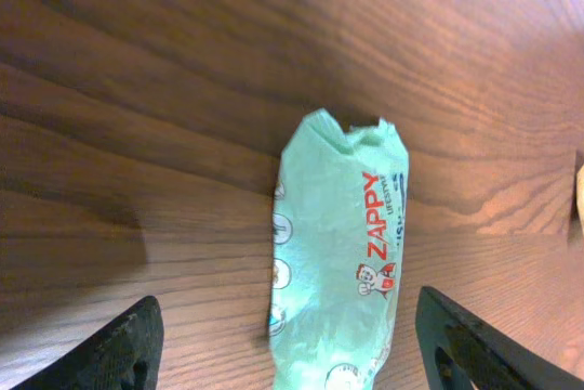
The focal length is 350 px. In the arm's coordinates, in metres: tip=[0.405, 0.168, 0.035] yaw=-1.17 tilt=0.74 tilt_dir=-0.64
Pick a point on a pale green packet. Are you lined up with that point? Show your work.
Pale green packet: pixel (341, 191)
Going straight down, the gripper lands at: (210, 281)
Error right in the image ≈ 0.053 m
Error up in the image ≈ 0.032 m
Image right, in the arm's axes = (cos(yaw), sin(yaw)) = (cos(-1.17), sin(-1.17)) = (0.390, -0.921)
Image up, in the arm's axes = (-sin(yaw), cos(yaw)) = (0.921, 0.390)
Move = error right × image right + error up × image up = 0.053 × (0.390, -0.921) + 0.032 × (0.921, 0.390) = (0.050, -0.036) m
Goal = tip + move = (0.405, 0.168) + (0.050, -0.036) = (0.455, 0.132) m
Distance to move = √(0.050² + (-0.036)²) = 0.062 m
Lined up (within 0.02 m)? 0.062 ≥ 0.02, so no
